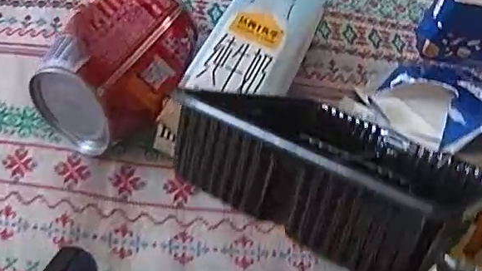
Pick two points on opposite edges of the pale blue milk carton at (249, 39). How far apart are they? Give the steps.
Physical size: about 4.9 cm
Opposite edges: (217, 23), (300, 65)
Size in pixels = sqrt((300 - 217)^2 + (65 - 23)^2) = 93 px
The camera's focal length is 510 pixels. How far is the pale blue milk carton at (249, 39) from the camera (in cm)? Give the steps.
Distance from the camera = focal length * physical size / size in pixels = 510 * 4.9 / 93 = 26.9 cm
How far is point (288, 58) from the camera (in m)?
0.27
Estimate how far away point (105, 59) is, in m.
0.23
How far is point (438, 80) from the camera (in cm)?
26.2
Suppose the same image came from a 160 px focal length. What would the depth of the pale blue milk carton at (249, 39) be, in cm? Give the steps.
Distance from the camera = focal length * physical size / size in pixels = 160 * 4.9 / 93 = 8.4 cm
